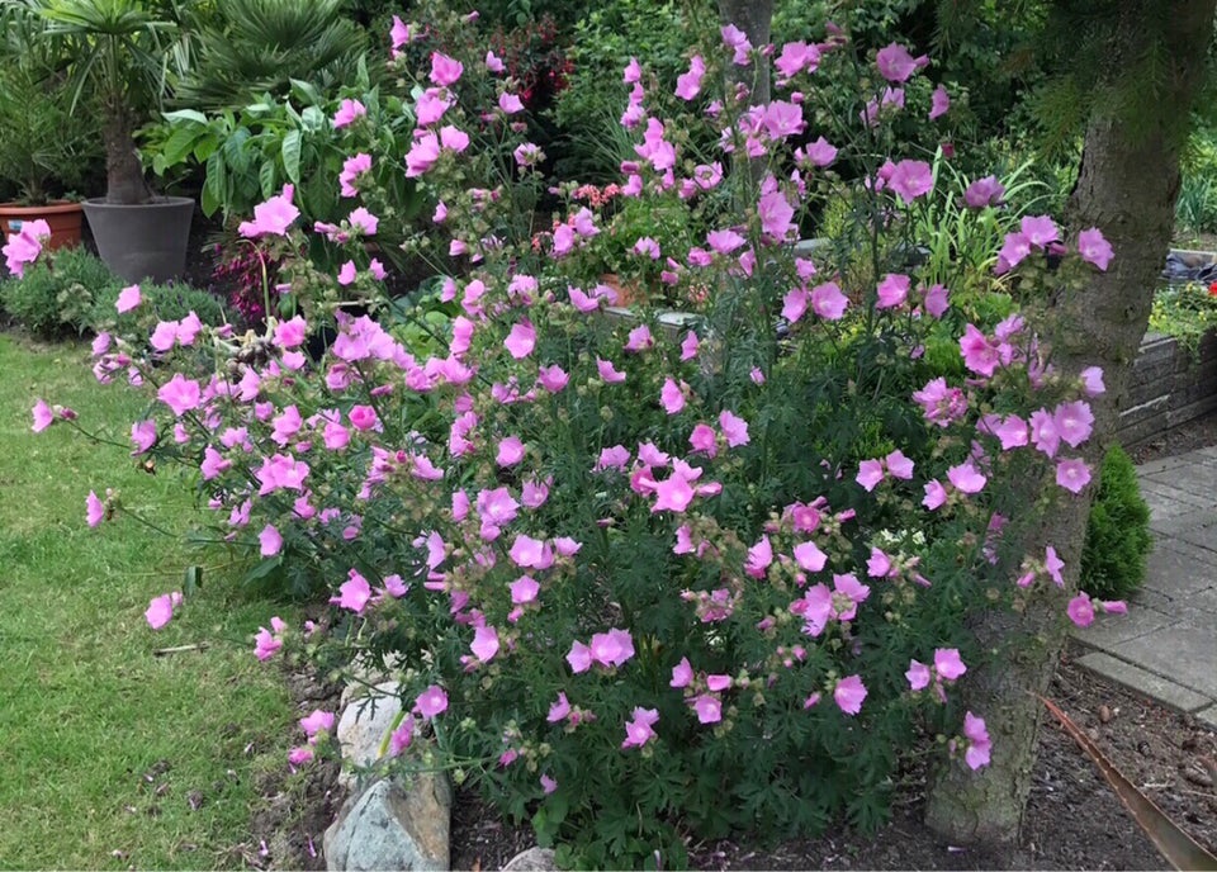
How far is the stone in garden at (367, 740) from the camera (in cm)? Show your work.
Edges: (359, 687), (348, 789)
Real span ≈ 23.4 cm
Span in pixels = √((359 - 348)² + (789 - 687)²) = 103 px
Focal length ≈ 1170 px
Depth = focal length × real span / span in pixels = 1170 × 23.4 / 103 = 265.8 cm
